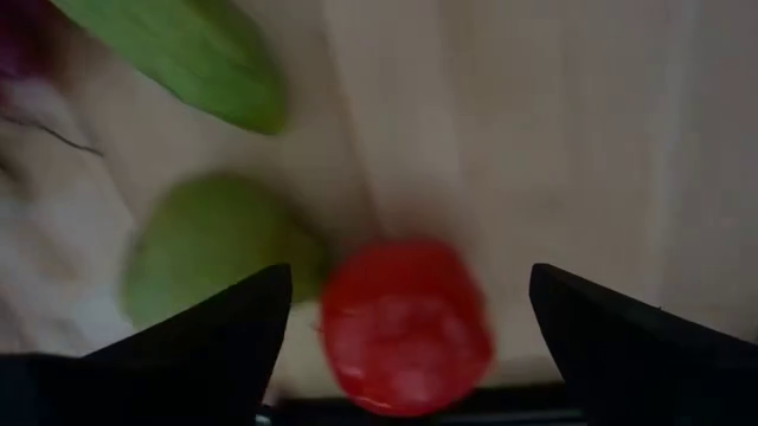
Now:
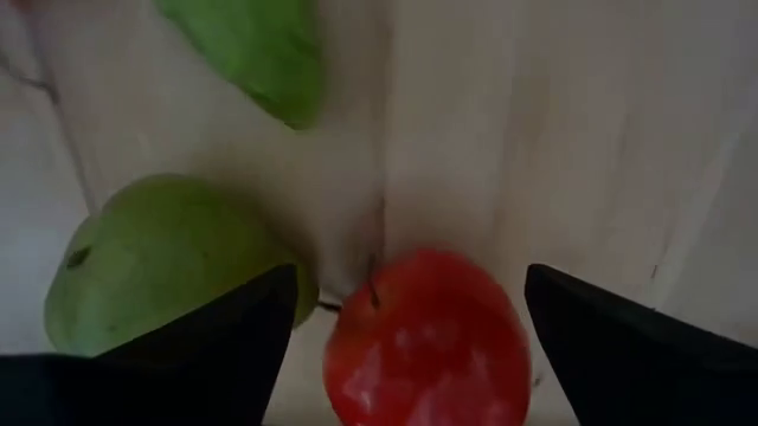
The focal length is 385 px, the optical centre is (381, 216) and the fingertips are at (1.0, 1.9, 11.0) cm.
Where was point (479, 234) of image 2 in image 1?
[455, 207]
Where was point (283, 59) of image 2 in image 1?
[232, 84]
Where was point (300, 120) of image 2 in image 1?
[270, 127]
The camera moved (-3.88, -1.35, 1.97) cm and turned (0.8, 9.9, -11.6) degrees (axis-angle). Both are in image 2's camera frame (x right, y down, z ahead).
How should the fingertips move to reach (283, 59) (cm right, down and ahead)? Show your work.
Same point in image 1: (232, 84)
Lens distortion: small
Corrected for the turn = (232, 84) rotated by (-0.8, -9.9, 11.6) degrees = (183, 43)
Disparity in x = 183 − 283 = -100 px
Pixels from centre = 183 − 381 = -198 px
Depth = (focal length × move right − pixels from centre × move ahead) / disparity = (385 × (-3.88) − (-198) × 1.97) / (-100) = (-1493.8 − (-390.06)) / (-100) = -1103.74 / (-100) = 11.0 cm
Right of the camera = (x − centre x) × depth / focal length = (283 − 381) × 11.0 / 385 = -2.8 cm
Down from the camera = (y − centre y) × depth / focal length = (59 − 216) × 11.0 / 385 = -4.5 cm
Offset = (right, down, depth) − fingertips = (-2.8, -4.5, 11.0) − (1.0, 1.9, 11.0) = (-3.8, -6.4, 0.0) cm
Between the fingers? no
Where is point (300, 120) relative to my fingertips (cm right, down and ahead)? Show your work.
Same point in image 1: (270, 127)
Lens distortion: small
Corrected for the turn = (270, 127) rotated by (-0.8, -9.9, 11.6) degrees = (216, 98)
Disparity in x = 216 − 300 = -84 px
Pixels from centre = 216 − 381 = -165 px
Depth = (focal length × move right − pixels from centre × move ahead) / disparity = (385 × (-3.88) − (-165) × 1.97) / (-84) = (-1493.8 − (-325.05)) / (-84) = -1168.75 / (-84) = 13.9 cm
Right of the camera = (x − centre x) × depth / focal length = (300 − 381) × 13.9 / 385 = -2.9 cm
Down from the camera = (y − centre y) × depth / focal length = (120 − 216) × 13.9 / 385 = -3.5 cm
Offset = (right, down, depth) − fingertips = (-2.9, -3.5, 13.9) − (1.0, 1.9, 11.0) = (-3.9, -5.4, 2.9) cm
Between the fingers? no
